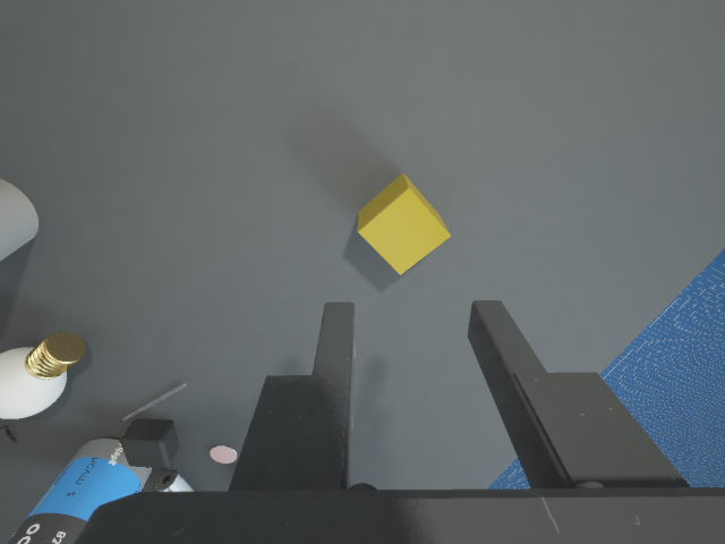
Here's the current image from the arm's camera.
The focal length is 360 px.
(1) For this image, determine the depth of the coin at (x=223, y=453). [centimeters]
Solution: about 34.5 cm
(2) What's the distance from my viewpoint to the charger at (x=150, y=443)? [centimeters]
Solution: about 30.5 cm
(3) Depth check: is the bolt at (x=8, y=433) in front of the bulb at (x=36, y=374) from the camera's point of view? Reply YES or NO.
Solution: NO
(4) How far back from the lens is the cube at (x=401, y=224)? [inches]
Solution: about 7.9 in
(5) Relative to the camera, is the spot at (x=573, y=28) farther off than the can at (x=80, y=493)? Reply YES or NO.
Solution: NO
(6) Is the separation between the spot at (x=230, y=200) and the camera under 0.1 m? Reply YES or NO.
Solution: NO
